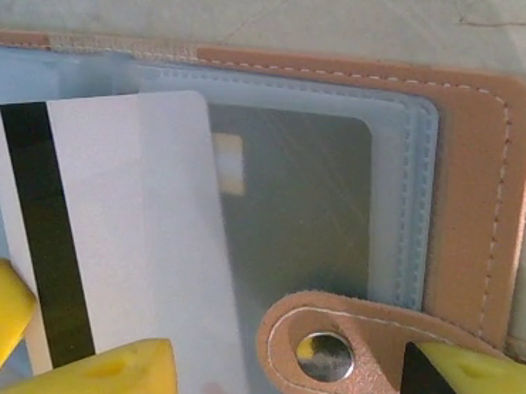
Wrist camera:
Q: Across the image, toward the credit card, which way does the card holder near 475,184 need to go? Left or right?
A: left
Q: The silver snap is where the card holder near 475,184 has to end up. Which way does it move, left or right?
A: left
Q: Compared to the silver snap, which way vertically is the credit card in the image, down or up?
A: up
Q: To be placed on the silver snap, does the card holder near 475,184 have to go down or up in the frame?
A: down
